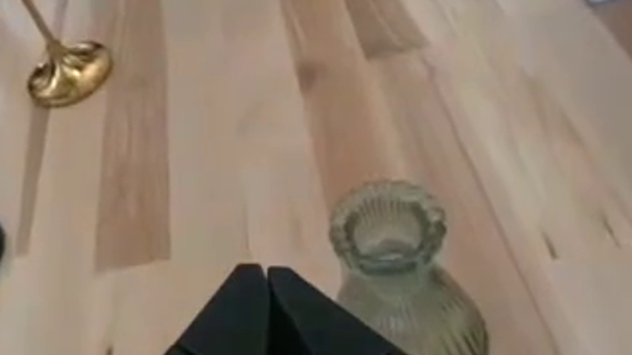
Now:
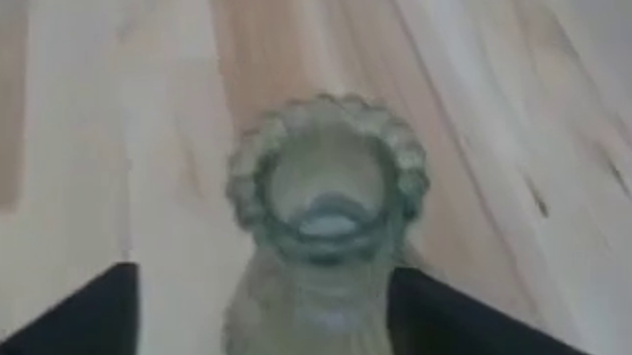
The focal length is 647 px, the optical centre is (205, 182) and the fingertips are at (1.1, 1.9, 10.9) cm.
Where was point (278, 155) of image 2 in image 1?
[358, 215]
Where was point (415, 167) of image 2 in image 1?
[437, 220]
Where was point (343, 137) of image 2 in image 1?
[397, 205]
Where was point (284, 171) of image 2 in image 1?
[362, 225]
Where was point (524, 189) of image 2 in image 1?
[540, 241]
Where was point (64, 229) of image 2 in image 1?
[205, 273]
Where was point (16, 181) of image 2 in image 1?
[168, 239]
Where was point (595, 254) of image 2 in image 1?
[591, 286]
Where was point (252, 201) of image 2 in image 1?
[343, 241]
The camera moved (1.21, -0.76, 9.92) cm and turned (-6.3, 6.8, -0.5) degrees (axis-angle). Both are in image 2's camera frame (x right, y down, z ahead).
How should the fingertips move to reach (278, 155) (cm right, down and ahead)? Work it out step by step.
Same point in image 1: (358, 215)
Lens distortion: small
Corrected for the turn = (358, 215) rotated by (6.3, -6.8, 0.5) degrees = (279, 145)
Parallax in y = 145 - 155 = -10 px
Pixels from centre = 145 - 182 = -37 px
Depth = (focal length · move down - pixels from centre · move ahead) / parallax = (647 · (-0.76) - (-37) · 9.92) / (-10) = (-491.72 - (-367.04)) / (-10) = -124.68 / (-10) = 12.5 cm
Right of the camera = (x - centre x) · depth / focal length = (278 - 205) · 12.5 / 647 = 1.4 cm
Down from the camera = (y - centre y) · depth / focal length = (155 - 182) · 12.5 / 647 = -0.5 cm
Offset = (right, down, depth) - fingertips = (1.4, -0.5, 12.5) - (1.1, 1.9, 10.9) = (0.3, -2.4, 1.6) cm
Between the fingers? no
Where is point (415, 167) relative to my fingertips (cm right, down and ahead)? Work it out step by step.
Same point in image 1: (437, 220)
Lens distortion: small
Corrected for the turn = (437, 220) rotated by (6.3, -6.8, 0.5) degrees = (353, 150)
Parallax in x = 353 - 415 = -62 px
Pixels from centre = 353 - 205 = 148 px
Depth = (focal length · move right - pixels from centre · move ahead) / parallax = (647 · 1.21 - 148 · 9.92) / (-62) = (782.87 - 1468.16) / (-62) = -685.29 / (-62) = 11.1 cm
Right of the camera = (x - centre x) · depth / focal length = (415 - 205) · 11.1 / 647 = 3.6 cm
Down from the camera = (y - centre y) · depth / focal length = (167 - 182) · 11.1 / 647 = -0.3 cm
Offset = (right, down, depth) - fingertips = (3.6, -0.3, 11.1) - (1.1, 1.9, 10.9) = (2.5, -2.2, 0.2) cm
Between the fingers? no
